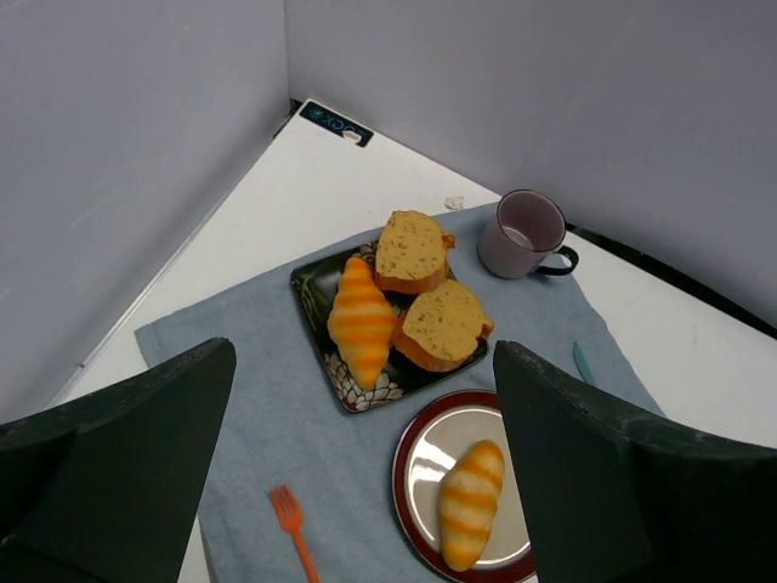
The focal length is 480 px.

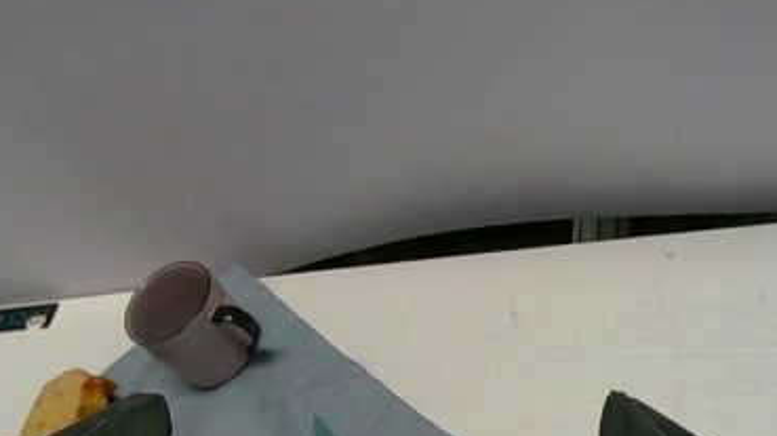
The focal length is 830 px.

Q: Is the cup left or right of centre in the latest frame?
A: left
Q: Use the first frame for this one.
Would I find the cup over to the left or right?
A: right
